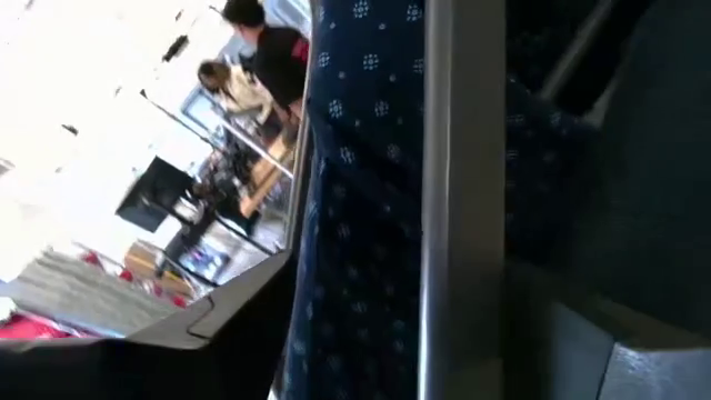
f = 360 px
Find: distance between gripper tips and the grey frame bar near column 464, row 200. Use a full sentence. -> The gap between the jaw tips and the grey frame bar near column 464, row 200 is about 34 millimeters.
